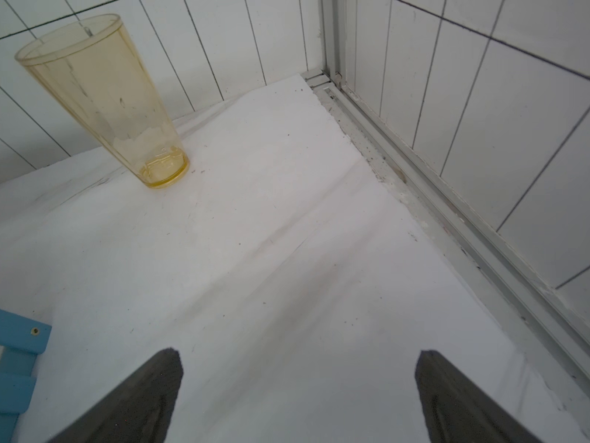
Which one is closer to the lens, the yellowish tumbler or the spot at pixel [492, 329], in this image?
the spot at pixel [492, 329]

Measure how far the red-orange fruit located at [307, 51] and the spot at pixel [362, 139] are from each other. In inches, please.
red-orange fruit not found

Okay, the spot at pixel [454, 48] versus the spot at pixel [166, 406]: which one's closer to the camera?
the spot at pixel [166, 406]

